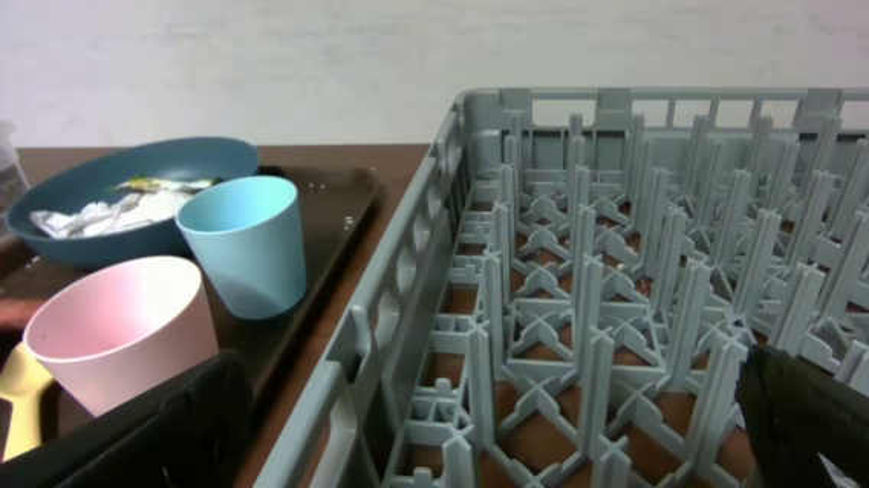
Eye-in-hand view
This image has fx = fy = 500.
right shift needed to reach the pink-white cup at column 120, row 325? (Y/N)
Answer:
N
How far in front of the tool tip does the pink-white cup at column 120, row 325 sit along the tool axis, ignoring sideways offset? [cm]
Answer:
15.1 centimeters
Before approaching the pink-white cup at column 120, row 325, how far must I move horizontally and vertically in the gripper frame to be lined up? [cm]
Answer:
left: 20.5 centimeters, down: 10.2 centimeters
